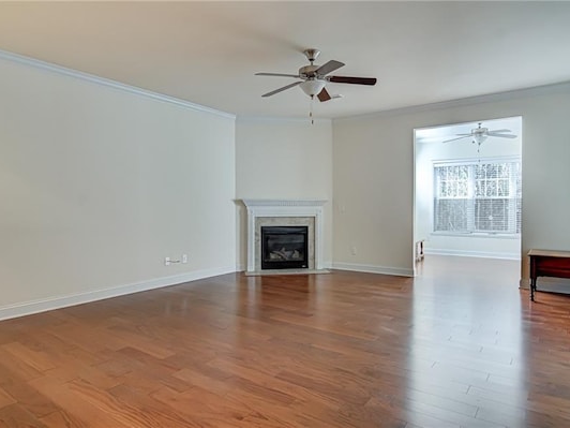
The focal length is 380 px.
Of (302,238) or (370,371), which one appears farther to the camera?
(302,238)

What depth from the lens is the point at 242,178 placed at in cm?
663

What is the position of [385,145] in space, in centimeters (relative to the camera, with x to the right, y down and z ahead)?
(169, -116, 642)

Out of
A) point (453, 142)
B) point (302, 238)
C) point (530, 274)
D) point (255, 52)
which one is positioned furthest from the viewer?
point (453, 142)

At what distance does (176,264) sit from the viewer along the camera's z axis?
5.60 metres

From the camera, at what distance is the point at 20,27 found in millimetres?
3305

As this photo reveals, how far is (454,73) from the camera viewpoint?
4457 millimetres

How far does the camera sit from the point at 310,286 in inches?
212

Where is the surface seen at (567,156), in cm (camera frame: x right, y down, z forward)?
(364, -74, 489)

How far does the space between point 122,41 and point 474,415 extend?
4.00 metres

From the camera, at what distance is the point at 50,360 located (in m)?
2.82

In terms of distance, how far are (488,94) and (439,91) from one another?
774mm

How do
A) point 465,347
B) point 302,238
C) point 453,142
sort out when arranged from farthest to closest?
1. point 453,142
2. point 302,238
3. point 465,347

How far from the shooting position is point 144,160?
16.9ft

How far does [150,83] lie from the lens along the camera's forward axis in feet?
15.7

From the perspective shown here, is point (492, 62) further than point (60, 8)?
Yes

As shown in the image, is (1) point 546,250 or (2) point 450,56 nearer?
(2) point 450,56

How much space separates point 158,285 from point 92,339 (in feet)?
6.76

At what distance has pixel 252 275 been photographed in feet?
20.4

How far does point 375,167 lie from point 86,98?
443 cm

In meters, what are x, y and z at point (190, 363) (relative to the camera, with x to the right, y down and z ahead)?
(-0.69, 1.08, 2.77)

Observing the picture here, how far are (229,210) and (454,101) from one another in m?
3.92

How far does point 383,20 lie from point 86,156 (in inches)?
140
